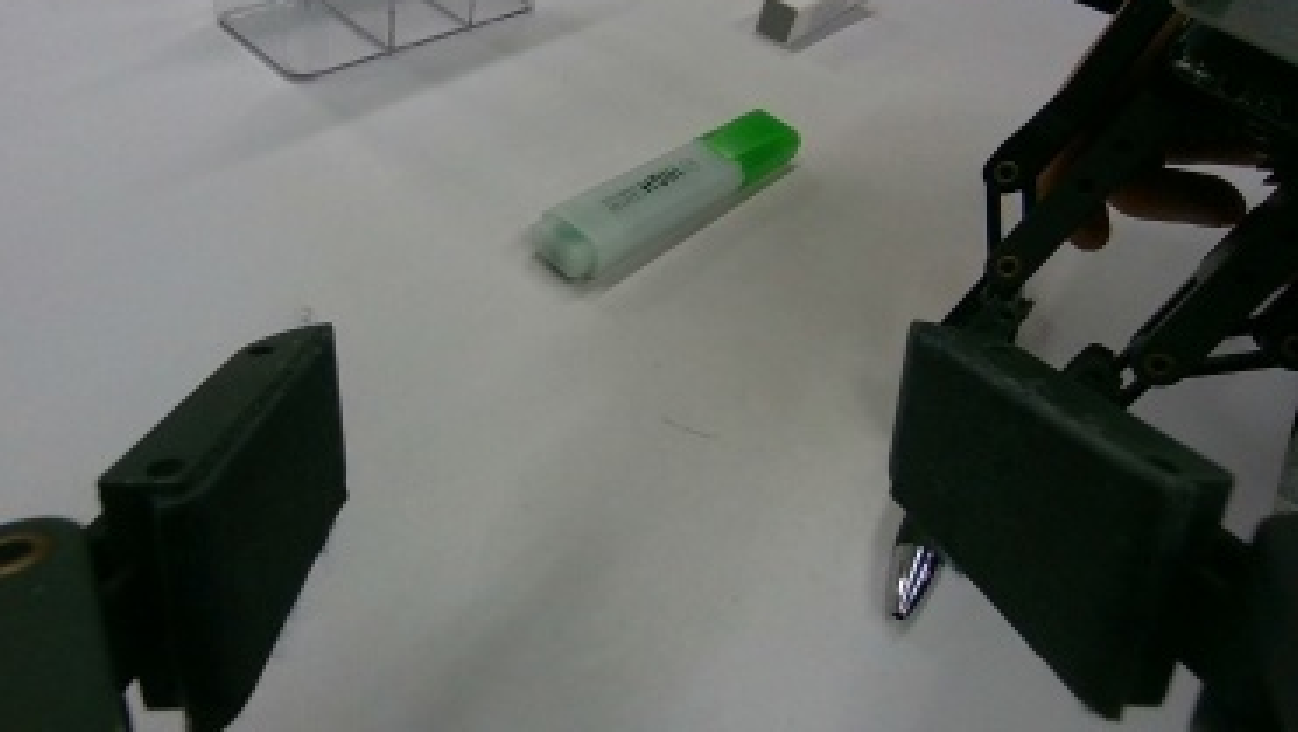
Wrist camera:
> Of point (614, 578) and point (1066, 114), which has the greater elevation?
point (1066, 114)
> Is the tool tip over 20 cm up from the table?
no
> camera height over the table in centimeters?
15.4 cm
